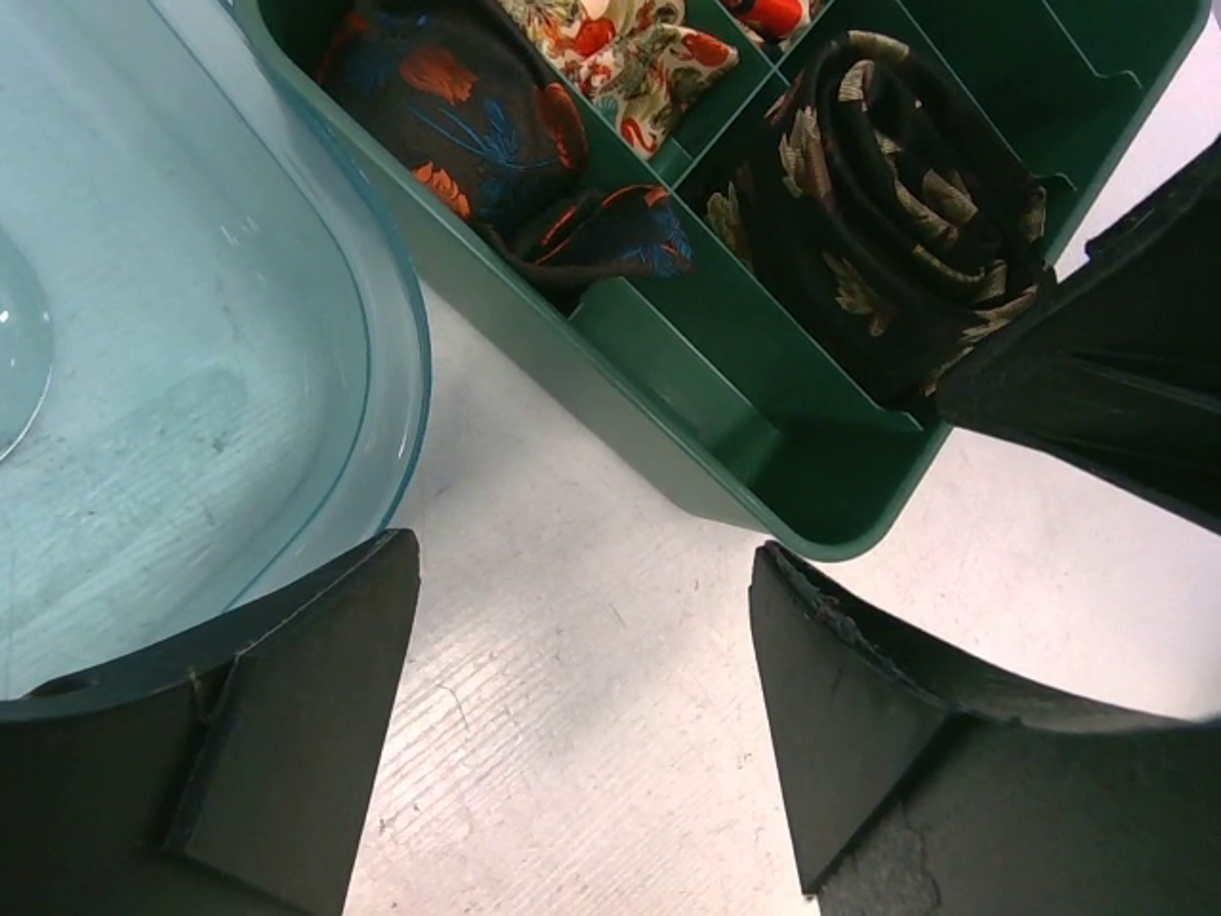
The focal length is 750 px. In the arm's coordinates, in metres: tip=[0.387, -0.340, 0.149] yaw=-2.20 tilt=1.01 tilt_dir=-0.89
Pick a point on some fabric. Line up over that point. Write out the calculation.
Fabric: at (874, 201)
Going straight down, the gripper lands at: (460, 536)
Offset right in the picture ≈ 0.085 m
Offset up in the picture ≈ 0.092 m
Picture right, in the arm's axes = (cos(yaw), sin(yaw)) = (cos(-2.20), sin(-2.20)) = (-0.589, -0.808)
Picture up, in the arm's axes = (-sin(yaw), cos(yaw)) = (0.808, -0.589)
Move = offset right · picture right + offset up · picture up = 0.085 · (-0.589, -0.808) + 0.092 · (0.808, -0.589) = (0.024, -0.123) m
Target = tip + move = (0.387, -0.340) + (0.024, -0.123) = (0.411, -0.463) m
Distance to move = √(0.024² + (-0.123)²) = 0.125 m
Lined up already (within 0.02 m)? 0.125 ≥ 0.02, so no
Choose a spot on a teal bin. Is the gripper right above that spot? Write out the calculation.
Teal bin: at (693, 373)
Going straight down, the gripper lands at: (460, 536)
Offset right in the picture ≈ 0.091 m
Offset up in the picture ≈ 0.066 m
Picture right, in the arm's axes = (cos(yaw), sin(yaw)) = (cos(-2.20), sin(-2.20)) = (-0.589, -0.808)
Picture up, in the arm's axes = (-sin(yaw), cos(yaw)) = (0.808, -0.589)
Move = offset right · picture right + offset up · picture up = 0.091 · (-0.589, -0.808) + 0.066 · (0.808, -0.589) = (0.000, -0.112) m
Target = tip + move = (0.387, -0.340) + (0.000, -0.112) = (0.387, -0.452) m
Distance to move = √(0.000² + (-0.112)²) = 0.112 m
Lined up (within 0.02 m)? 0.112 ≥ 0.02, so no
